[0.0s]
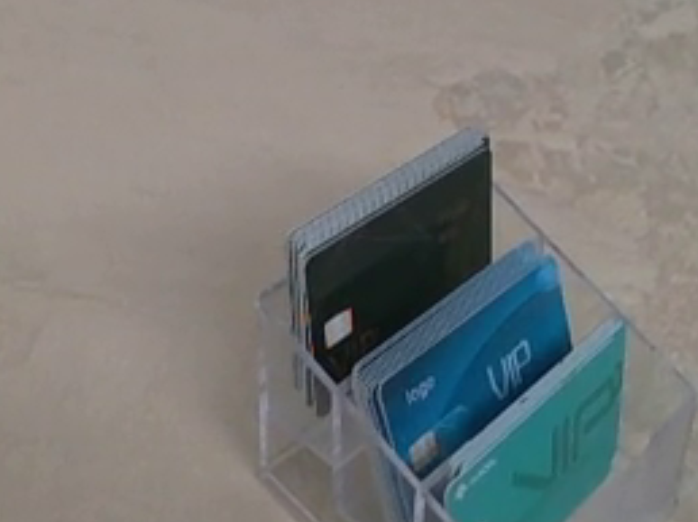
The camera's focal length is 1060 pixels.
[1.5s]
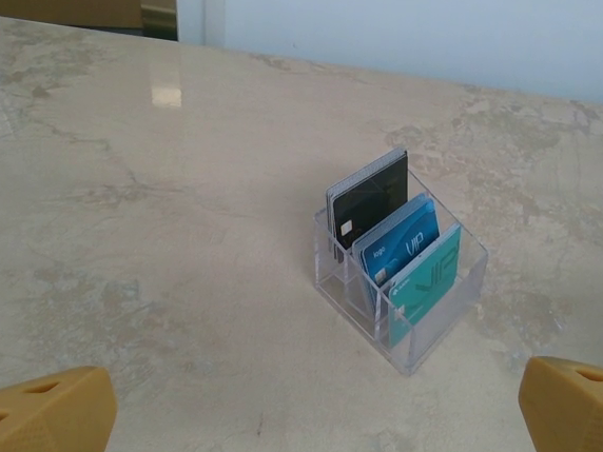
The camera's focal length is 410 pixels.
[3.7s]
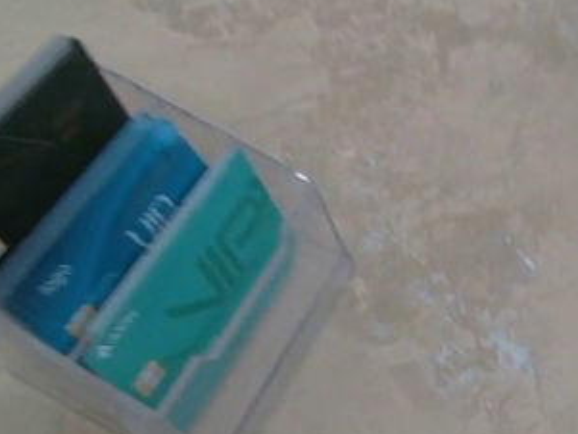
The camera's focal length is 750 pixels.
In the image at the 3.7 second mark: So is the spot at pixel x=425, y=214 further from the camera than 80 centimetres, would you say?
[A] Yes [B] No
B

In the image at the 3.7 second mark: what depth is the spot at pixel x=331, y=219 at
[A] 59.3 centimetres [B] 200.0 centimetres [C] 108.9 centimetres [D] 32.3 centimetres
D

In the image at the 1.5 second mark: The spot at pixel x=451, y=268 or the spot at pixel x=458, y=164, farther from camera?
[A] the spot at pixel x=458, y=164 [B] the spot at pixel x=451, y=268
A

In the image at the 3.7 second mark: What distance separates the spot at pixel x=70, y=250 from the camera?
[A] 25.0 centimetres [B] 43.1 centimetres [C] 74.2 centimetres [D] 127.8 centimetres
A

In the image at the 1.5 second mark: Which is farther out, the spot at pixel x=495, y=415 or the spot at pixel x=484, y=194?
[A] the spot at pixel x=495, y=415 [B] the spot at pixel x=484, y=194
B

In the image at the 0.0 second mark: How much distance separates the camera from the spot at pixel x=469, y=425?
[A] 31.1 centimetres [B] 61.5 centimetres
A

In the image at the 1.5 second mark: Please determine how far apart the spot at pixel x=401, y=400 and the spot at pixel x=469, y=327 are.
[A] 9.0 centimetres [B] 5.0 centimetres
A

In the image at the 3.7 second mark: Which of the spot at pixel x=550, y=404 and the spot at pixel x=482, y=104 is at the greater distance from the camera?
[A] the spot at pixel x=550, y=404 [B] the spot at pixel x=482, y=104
B

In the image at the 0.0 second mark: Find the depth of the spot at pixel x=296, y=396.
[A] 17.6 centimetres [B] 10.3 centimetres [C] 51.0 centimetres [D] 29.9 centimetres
D

